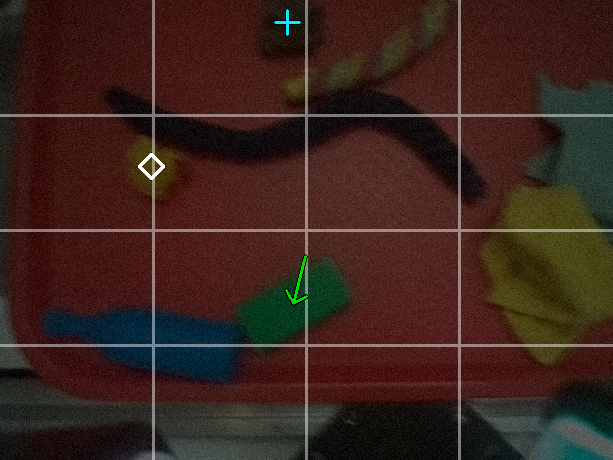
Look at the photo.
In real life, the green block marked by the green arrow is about 6.2cm long.
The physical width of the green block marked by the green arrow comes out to 2.8cm.
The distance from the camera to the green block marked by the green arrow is 26.8cm.
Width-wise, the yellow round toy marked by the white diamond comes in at 3.0cm.
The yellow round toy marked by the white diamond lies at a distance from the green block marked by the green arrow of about 10.7cm.
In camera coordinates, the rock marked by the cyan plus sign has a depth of 27.4cm.
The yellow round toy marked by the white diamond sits 26.2cm from the camera.
